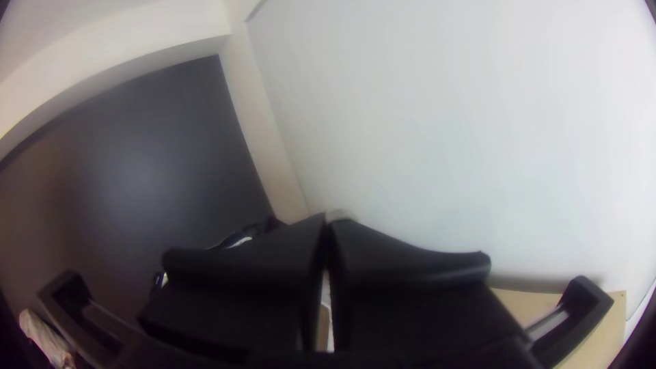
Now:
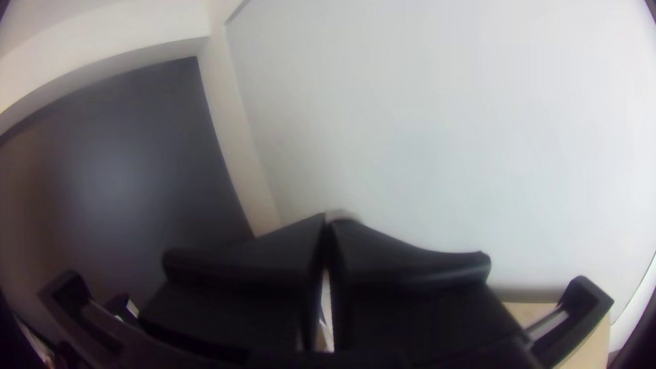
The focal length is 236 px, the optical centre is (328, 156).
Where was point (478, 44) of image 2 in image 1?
[497, 34]
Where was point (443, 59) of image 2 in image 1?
[464, 50]
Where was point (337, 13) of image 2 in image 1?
[358, 7]
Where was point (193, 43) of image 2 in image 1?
[214, 42]
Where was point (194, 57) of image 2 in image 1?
[216, 56]
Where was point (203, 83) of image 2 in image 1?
[227, 80]
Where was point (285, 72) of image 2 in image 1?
[309, 67]
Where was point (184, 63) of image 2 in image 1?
[206, 61]
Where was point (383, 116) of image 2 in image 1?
[408, 107]
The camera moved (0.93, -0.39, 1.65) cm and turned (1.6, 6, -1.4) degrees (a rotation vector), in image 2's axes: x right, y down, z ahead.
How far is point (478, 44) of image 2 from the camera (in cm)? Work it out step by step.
In image 1: (497, 34)
Lens distortion: too large to triangulate
Depth ~ 42.2 cm
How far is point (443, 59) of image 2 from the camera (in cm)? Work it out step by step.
In image 1: (464, 50)
Lens distortion: too large to triangulate
Depth ~ 49.7 cm
